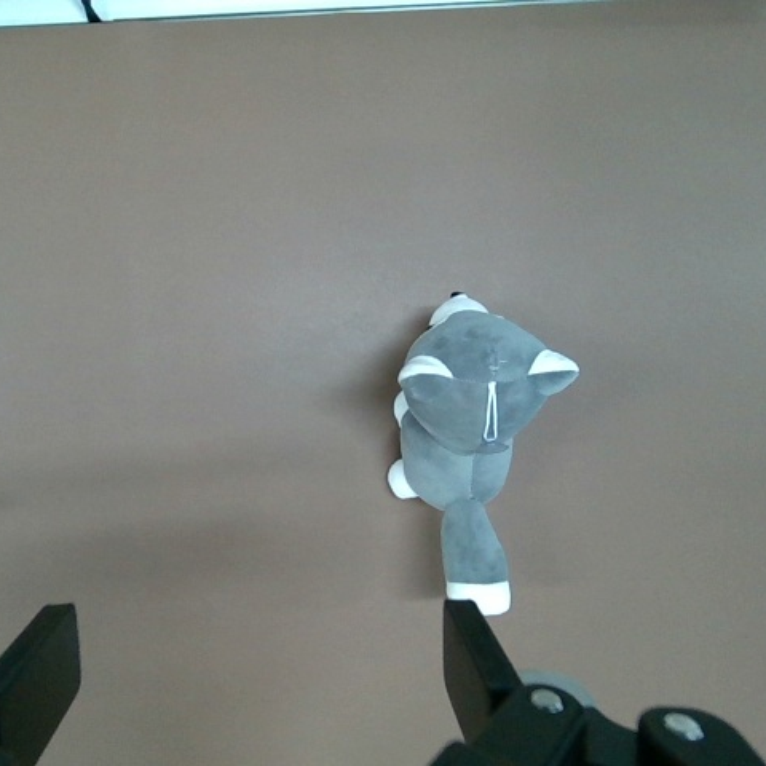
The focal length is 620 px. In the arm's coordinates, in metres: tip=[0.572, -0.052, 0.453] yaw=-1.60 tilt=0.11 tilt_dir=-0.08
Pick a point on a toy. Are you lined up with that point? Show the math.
Toy: pixel (477, 375)
Where the gripper would land: (285, 441)
Gap right in the picture ≈ 0.148 m
Gap up in the picture ≈ 0.063 m
Picture right, in the arm's axes = (cos(yaw), sin(yaw)) = (cos(-1.60), sin(-1.60)) = (-0.029, -1.000)
Picture up, in the arm's axes = (-sin(yaw), cos(yaw)) = (1.000, -0.029)
Move = gap right × picture right + gap up × picture up = 0.148 × (-0.029, -1.000) + 0.063 × (1.000, -0.029) = (0.059, -0.150) m
Goal = tip + move = (0.572, -0.052) + (0.059, -0.150) = (0.631, -0.202) m
Distance to move = √(0.059² + (-0.150)²) = 0.161 m
Lined up (within 0.02 m)? 0.161 ≥ 0.02, so no
